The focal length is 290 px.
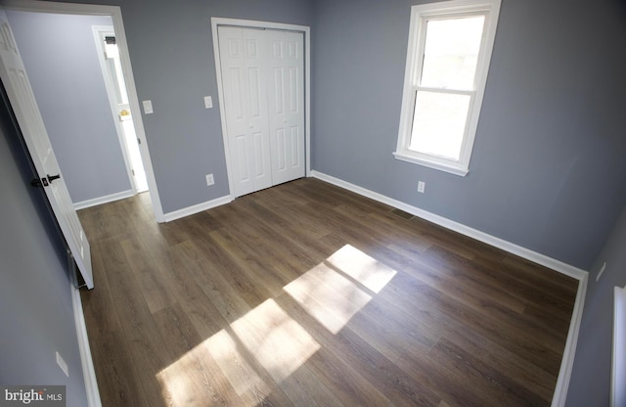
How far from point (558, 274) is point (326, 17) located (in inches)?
148

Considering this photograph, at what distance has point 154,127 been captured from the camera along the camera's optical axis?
301cm

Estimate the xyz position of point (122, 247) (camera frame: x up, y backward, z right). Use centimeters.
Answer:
(-43, -291, -189)

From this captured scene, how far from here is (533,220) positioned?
263cm

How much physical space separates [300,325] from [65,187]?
2353 millimetres

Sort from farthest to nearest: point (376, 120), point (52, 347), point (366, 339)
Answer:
1. point (376, 120)
2. point (366, 339)
3. point (52, 347)

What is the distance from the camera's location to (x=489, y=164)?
2.78 m

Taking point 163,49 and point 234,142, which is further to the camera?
point 234,142

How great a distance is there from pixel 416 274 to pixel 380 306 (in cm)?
54

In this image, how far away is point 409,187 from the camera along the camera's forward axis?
11.4 feet

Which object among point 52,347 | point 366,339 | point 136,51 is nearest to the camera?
point 52,347

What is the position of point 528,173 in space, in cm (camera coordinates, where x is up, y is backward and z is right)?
(26, -257, 190)

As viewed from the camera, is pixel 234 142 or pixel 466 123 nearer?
pixel 466 123

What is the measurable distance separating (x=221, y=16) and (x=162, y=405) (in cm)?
345

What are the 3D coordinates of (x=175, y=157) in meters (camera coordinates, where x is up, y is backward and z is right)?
(0.52, -3.25, -1.53)

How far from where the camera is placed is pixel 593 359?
1.29 metres

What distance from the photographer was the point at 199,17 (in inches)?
117

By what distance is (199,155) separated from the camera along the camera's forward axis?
342 centimetres

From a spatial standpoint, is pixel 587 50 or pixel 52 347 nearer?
pixel 52 347

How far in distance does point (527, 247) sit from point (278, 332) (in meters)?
2.41

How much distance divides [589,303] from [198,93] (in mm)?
3834

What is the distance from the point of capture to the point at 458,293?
2332 millimetres

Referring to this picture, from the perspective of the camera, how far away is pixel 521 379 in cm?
170
